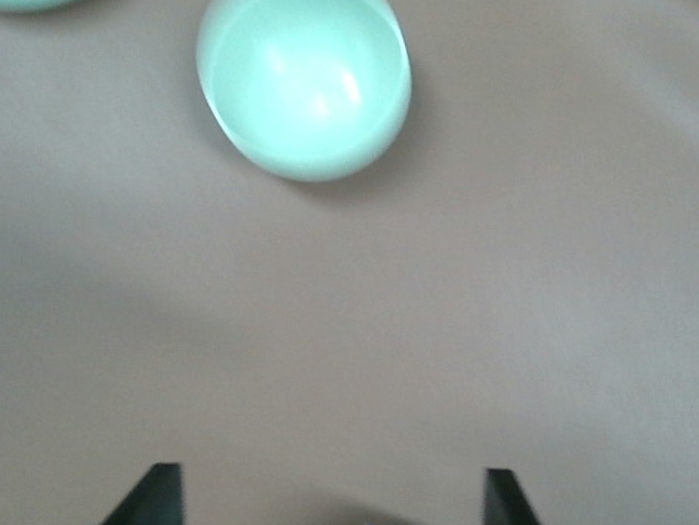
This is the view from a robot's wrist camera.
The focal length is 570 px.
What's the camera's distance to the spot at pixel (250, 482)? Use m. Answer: 0.423 m
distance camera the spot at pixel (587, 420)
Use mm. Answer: 425 mm
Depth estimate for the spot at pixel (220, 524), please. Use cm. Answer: 42.2 cm
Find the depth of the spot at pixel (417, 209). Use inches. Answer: 16.9 in
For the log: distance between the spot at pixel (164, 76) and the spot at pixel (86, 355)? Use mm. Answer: 214 mm
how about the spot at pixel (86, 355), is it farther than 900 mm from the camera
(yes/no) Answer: No
